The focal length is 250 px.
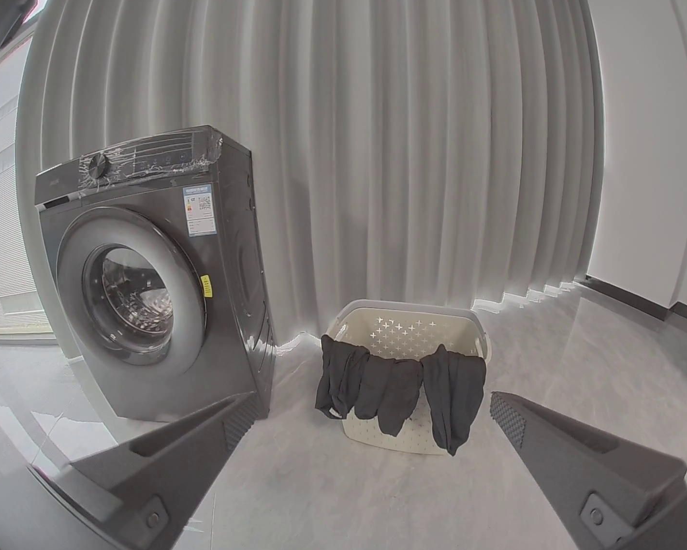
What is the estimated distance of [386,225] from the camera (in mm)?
1093

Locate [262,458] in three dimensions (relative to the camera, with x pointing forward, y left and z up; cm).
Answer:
(61.7, 24.4, -52.1)

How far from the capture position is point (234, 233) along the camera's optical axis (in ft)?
2.129

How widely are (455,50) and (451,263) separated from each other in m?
1.028

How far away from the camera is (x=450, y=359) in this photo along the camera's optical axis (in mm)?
453

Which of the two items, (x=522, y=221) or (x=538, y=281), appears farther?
(x=538, y=281)

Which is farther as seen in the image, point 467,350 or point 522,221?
point 522,221

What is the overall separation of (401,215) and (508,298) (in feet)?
3.109

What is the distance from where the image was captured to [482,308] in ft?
4.381

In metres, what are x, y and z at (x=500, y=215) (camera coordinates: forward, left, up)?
(1.160, -0.831, 0.318)

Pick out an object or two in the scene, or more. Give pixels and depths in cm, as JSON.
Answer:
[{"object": "laundry basket", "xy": [413, 310], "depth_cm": 71.4}]

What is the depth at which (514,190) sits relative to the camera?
109.1 centimetres

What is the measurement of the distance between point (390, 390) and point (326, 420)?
389 mm

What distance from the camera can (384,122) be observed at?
0.945 meters

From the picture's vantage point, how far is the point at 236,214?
0.667 metres

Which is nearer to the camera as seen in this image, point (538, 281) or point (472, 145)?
point (472, 145)

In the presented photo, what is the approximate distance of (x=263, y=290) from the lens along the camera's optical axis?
977 mm

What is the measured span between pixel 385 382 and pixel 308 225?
2.261 feet
